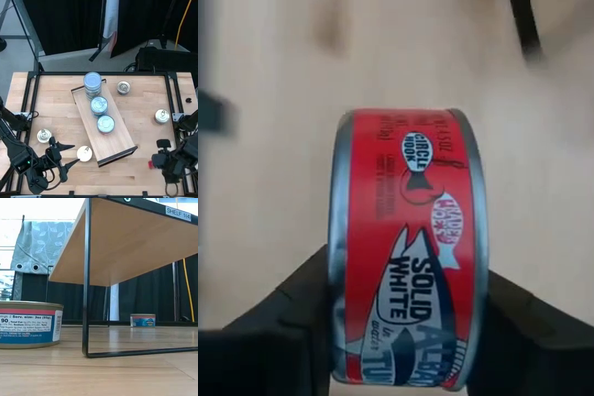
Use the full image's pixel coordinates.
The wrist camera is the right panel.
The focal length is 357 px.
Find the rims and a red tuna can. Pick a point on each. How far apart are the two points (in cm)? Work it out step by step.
Rims: at (339, 264), depth ≈ 7.3 cm
Red tuna can: at (408, 274), depth ≈ 7.3 cm
Gap in the image plane ≈ 1.4 cm
Depth gap = 7.3 - 7.3 = 0.0 cm
Total distance = sqrt(gap in the image plane^2 + depth gap^2) = sqrt(1.4^2 + 0.0^2) = 1.4 cm
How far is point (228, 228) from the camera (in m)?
0.249
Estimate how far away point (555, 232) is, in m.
0.229
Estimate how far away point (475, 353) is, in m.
0.077
